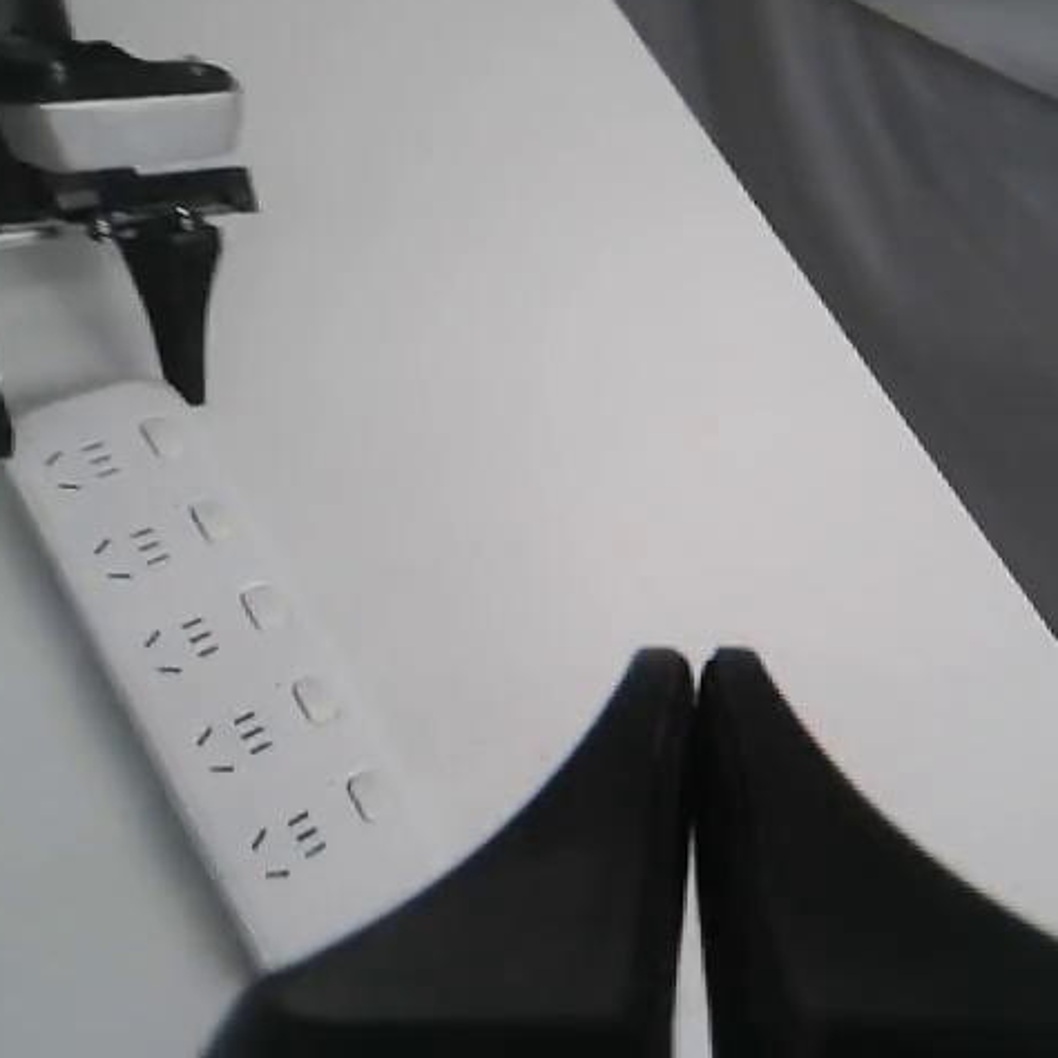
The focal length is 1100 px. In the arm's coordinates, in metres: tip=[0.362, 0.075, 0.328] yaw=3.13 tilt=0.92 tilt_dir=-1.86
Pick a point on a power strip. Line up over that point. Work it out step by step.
Power strip: pixel (277, 768)
Where the gripper would land: (334, 1009)
Gap right in the picture ≈ -0.035 m
Gap up in the picture ≈ 0.077 m
Picture right, in the arm's axes = (cos(yaw), sin(yaw)) = (cos(3.13), sin(3.13)) = (-1.000, 0.012)
Picture up, in the arm's axes = (-sin(yaw), cos(yaw)) = (-0.012, -1.000)
Move = gap right * picture right + gap up * picture up = -0.035 * (-1.000, 0.012) + 0.077 * (-0.012, -1.000) = (0.034, -0.077) m
New position = tip + move = (0.362, 0.075) + (0.034, -0.077) = (0.396, -0.002) m
Length of the move = sqrt(0.034^2 + (-0.077)^2) = 0.084 m
Already lined up (within 0.02 m)? 0.084 >= 0.02, so no
